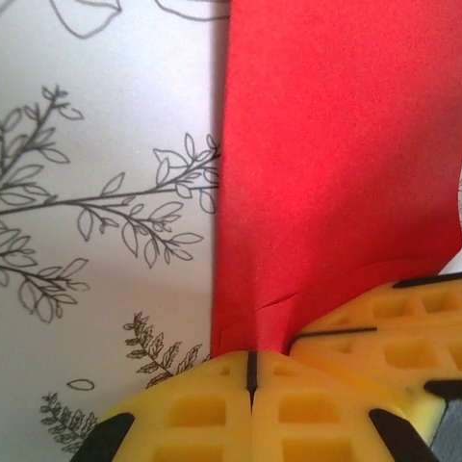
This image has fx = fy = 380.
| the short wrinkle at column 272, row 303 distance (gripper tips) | 1.8cm |
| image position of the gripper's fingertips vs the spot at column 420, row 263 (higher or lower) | lower |
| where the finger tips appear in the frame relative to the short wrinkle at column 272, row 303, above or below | below |
